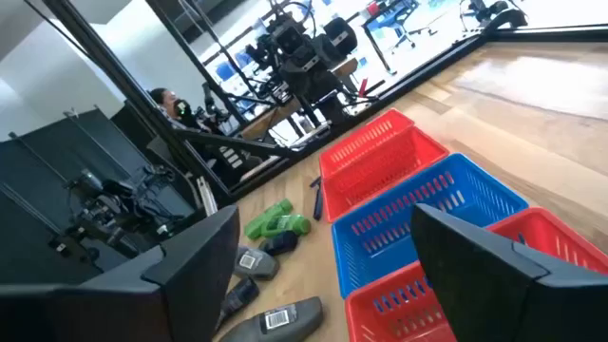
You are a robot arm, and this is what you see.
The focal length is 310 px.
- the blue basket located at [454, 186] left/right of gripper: Right.
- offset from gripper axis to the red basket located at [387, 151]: Right 0.106 metres / down 0.072 metres.
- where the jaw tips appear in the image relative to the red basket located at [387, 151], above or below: Below.
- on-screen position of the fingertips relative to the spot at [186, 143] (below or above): Below.
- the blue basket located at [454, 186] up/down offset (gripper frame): Down 0.072 metres.
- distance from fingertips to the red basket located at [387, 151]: 0.344 metres.
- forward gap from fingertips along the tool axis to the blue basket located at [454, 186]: 0.197 metres.
